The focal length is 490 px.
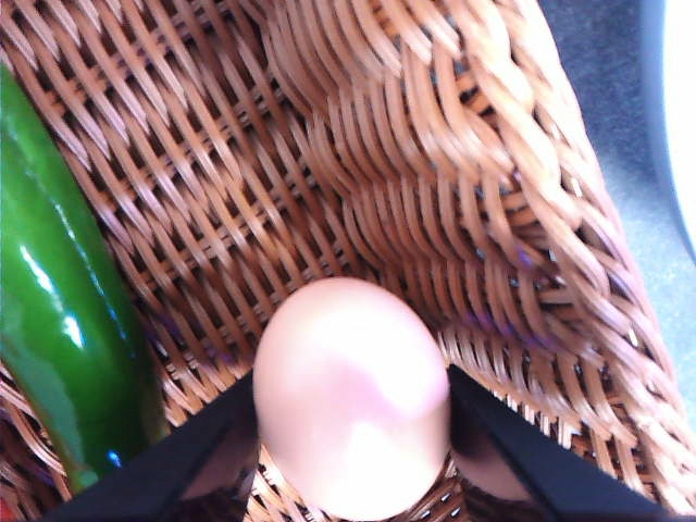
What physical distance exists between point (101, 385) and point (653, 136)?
0.159 metres

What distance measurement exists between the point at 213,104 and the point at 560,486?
0.104m

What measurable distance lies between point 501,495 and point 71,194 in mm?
101

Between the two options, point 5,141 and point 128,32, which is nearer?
point 5,141

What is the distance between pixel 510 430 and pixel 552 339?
0.067ft

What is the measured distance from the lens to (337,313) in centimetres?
9.6

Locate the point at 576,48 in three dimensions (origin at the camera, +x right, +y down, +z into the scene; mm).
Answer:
(59, -58, 136)

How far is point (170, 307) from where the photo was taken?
126 mm

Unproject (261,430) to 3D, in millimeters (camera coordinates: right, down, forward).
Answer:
(-21, 36, 104)

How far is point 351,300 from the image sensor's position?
98 millimetres

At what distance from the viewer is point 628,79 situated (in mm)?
141

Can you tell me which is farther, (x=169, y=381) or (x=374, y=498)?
(x=169, y=381)

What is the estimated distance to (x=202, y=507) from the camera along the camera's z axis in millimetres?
84

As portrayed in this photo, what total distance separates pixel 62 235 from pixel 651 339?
0.369 feet

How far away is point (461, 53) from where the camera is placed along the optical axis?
0.257 feet

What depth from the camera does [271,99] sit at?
117 millimetres

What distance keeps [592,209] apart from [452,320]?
46 millimetres

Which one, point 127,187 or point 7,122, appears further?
point 127,187

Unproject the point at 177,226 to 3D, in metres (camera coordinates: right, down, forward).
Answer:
(-0.045, -0.008, 0.120)

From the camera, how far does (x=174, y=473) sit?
7.8cm

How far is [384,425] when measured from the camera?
0.304ft
